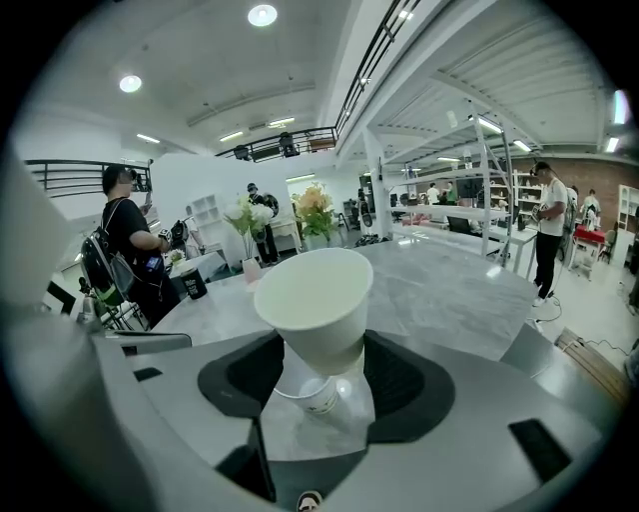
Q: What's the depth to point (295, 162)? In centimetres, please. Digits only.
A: 424.5
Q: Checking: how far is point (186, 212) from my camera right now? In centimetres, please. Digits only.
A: 279.5
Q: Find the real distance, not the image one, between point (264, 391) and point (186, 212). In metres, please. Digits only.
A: 4.373
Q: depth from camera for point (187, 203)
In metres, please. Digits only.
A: 2.766
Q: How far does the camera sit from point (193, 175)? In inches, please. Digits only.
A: 104.9
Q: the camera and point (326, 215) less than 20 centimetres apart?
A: No
